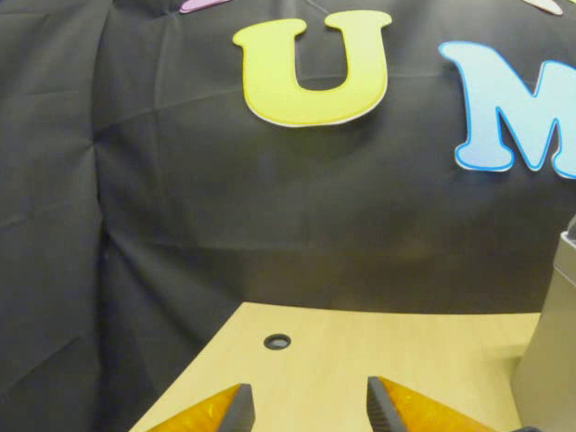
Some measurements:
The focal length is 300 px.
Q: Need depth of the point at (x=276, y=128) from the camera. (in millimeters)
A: Approx. 633 millimeters.
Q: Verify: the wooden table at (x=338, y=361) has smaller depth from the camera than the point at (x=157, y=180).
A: Yes.
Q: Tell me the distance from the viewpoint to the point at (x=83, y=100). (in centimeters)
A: Approx. 70.4 centimeters.
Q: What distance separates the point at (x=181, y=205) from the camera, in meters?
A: Approx. 0.739 meters.
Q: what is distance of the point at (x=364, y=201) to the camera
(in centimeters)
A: Approx. 60.6 centimeters.
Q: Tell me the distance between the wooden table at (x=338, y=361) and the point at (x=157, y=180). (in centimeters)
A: Approx. 67.2 centimeters.
